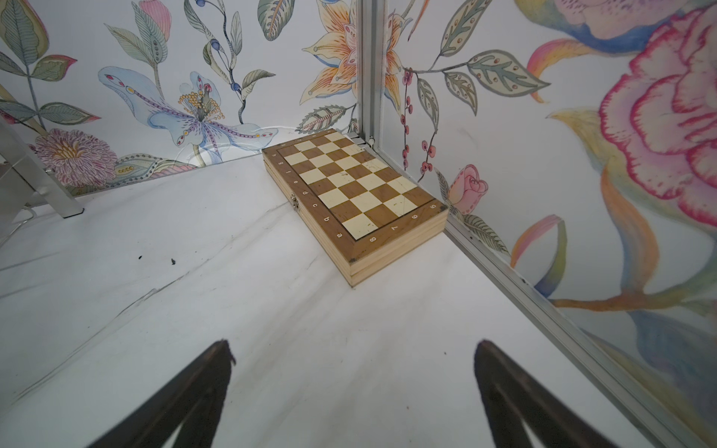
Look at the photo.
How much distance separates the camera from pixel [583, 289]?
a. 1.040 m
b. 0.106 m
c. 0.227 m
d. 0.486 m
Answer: c
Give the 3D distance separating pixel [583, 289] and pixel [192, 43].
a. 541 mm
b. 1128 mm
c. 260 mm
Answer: a
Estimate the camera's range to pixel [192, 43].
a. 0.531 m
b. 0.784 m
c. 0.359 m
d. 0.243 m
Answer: c
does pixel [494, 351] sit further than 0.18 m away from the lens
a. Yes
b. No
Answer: b
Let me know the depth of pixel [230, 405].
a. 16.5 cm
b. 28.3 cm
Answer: a
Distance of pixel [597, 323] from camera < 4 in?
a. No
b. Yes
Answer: a
